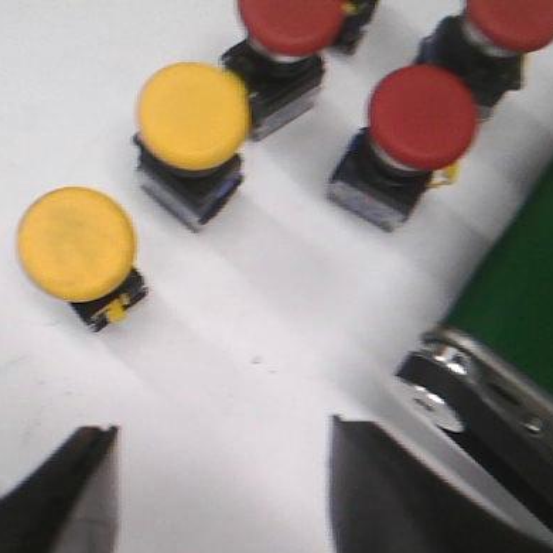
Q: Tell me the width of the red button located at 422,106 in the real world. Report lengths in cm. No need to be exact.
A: 4
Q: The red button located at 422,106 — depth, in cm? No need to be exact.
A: 24
